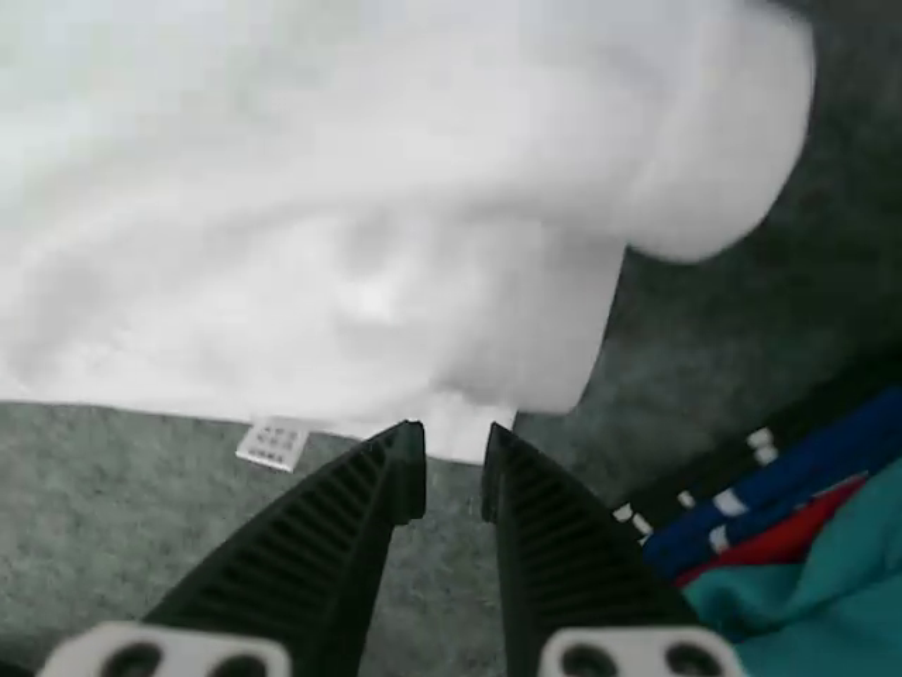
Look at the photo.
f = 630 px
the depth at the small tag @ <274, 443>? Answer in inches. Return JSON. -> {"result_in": 6.4}
